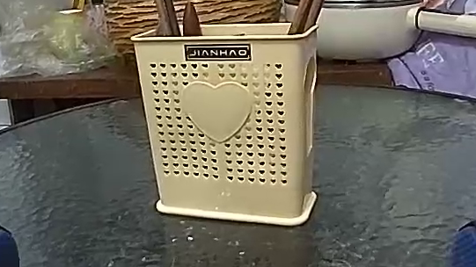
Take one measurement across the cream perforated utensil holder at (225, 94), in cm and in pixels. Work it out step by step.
True size ≈ 13.5 cm
Edge pixels: (147, 124), (311, 124)
Size in the image = 311 - 147 = 164 px
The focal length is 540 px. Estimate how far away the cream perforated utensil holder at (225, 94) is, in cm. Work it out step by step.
Distance = focal length × true size / size in the image = 540 × 13.5 / 164 = 44.5 cm
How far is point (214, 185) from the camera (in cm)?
44.1
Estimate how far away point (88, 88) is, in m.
1.027
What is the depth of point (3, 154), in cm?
63.1
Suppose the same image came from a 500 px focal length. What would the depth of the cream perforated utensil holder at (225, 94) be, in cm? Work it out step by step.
Distance = focal length × true size / size in the image = 500 × 13.5 / 164 = 41.2 cm
